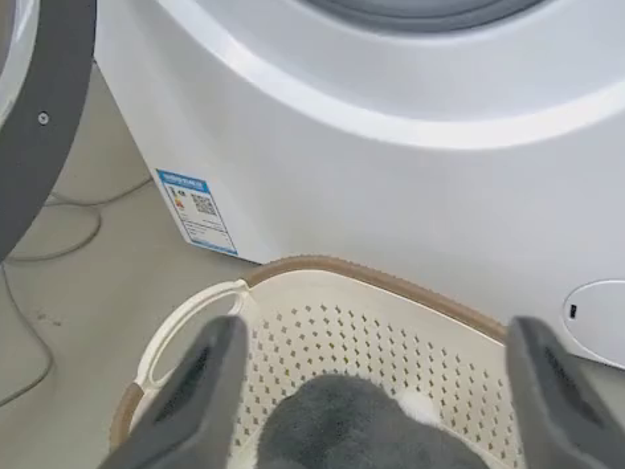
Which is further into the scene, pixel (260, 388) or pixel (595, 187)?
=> pixel (260, 388)
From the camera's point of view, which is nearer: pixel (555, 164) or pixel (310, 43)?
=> pixel (555, 164)
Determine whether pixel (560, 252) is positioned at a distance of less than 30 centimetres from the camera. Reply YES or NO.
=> NO
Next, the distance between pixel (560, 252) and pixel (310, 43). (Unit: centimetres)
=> 24.6 centimetres
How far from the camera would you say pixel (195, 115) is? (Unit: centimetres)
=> 60.7 centimetres
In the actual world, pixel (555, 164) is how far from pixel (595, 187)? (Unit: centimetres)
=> 3.1 centimetres
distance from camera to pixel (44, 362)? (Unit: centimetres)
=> 74.0 centimetres
